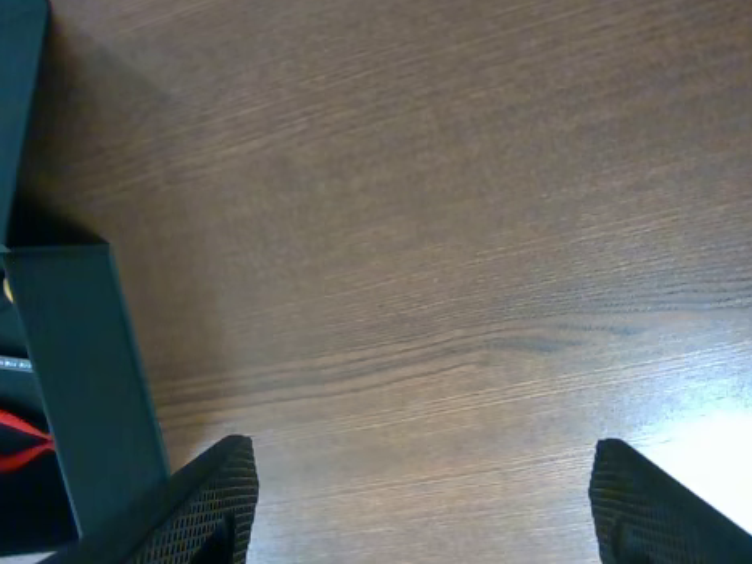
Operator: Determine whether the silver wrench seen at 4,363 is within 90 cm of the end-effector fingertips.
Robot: yes
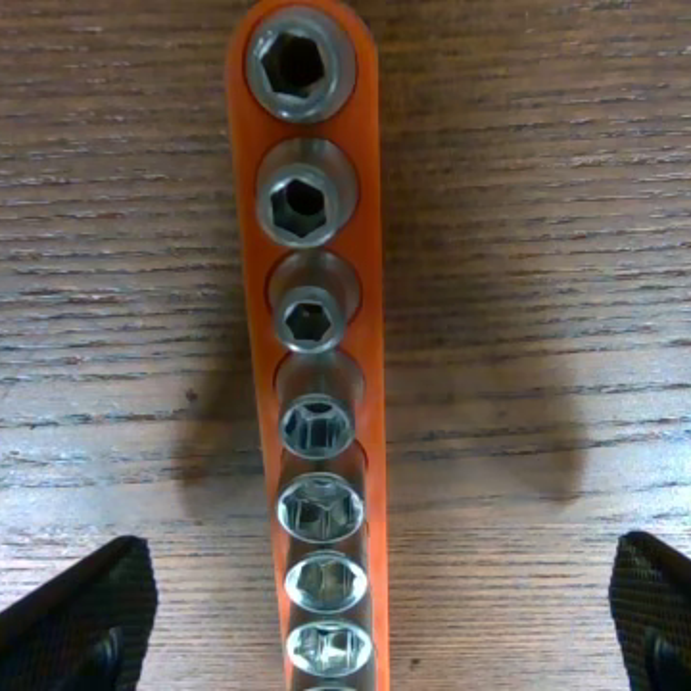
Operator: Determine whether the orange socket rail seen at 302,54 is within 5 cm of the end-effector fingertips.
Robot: no
